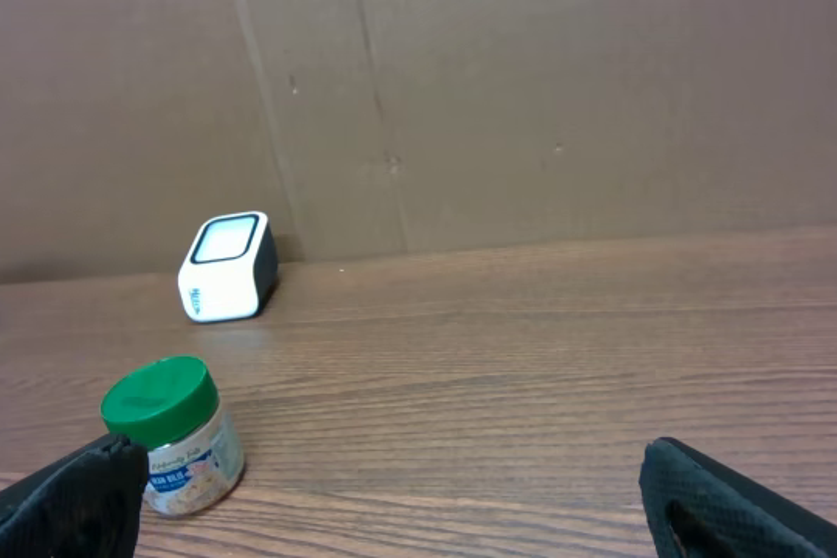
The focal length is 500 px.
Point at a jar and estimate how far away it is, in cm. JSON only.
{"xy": [165, 409], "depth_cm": 29.4}
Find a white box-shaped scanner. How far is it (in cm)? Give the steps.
Pixel: (227, 278)
Opposite edges: (180, 272), (275, 261)
Span in pixels = √((275 - 180)² + (272 - 261)²) = 96 px
True span ≈ 10.8 cm
Distance from the camera = focal length · true span / span in pixels = 500 · 10.8 / 96 = 56.2 cm
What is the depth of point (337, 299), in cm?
57.4
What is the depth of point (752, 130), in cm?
51.2
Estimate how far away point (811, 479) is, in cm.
27.5
